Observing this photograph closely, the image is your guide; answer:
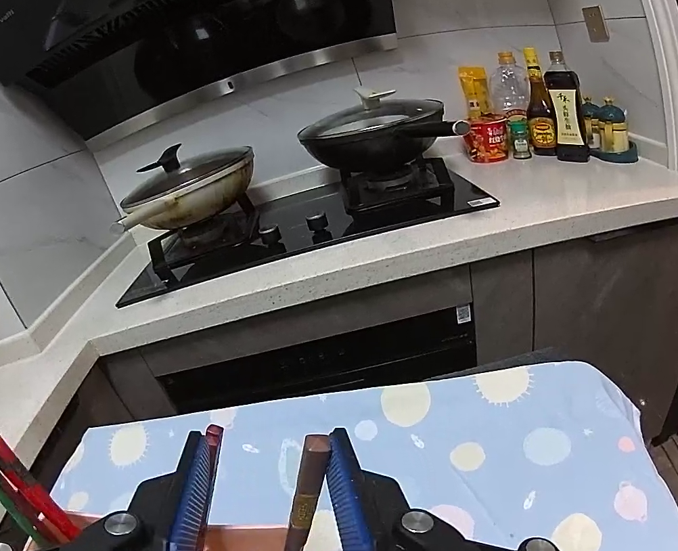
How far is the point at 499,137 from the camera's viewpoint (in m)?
0.96

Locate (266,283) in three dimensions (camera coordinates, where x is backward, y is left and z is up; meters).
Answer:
(-0.658, 0.115, -0.012)

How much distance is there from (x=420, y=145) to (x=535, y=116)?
15.27 inches

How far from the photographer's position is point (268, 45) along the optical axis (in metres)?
0.92

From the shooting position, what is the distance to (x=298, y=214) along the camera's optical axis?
93.1cm

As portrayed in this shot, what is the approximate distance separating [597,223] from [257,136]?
863 millimetres

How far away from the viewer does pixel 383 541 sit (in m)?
0.07

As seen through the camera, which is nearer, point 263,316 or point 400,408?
point 400,408

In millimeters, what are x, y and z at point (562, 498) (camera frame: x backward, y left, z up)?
(-283, -200, -175)

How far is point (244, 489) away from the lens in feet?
1.20

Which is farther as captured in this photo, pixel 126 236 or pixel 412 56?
pixel 126 236

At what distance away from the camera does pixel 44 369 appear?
1.952 feet

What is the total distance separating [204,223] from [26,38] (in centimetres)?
61.7

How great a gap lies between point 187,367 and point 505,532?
0.60 m

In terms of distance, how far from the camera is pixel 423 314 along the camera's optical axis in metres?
0.69

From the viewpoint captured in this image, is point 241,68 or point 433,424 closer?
point 433,424

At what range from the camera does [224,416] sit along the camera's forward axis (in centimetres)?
43.7
